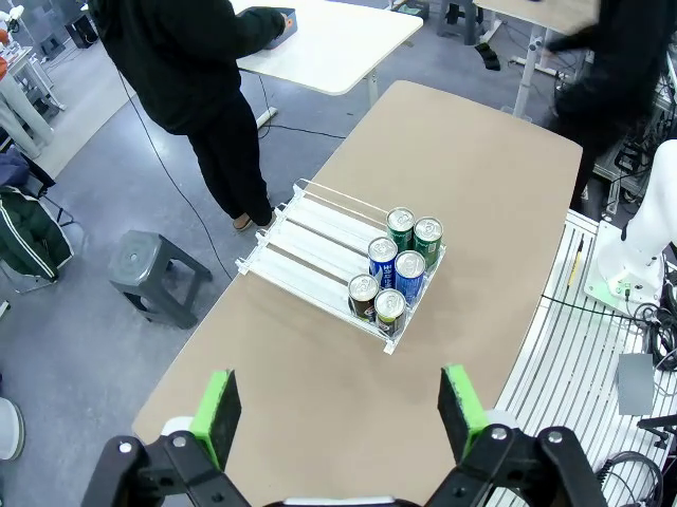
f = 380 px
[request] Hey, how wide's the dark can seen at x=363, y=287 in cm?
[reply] around 4.5 cm
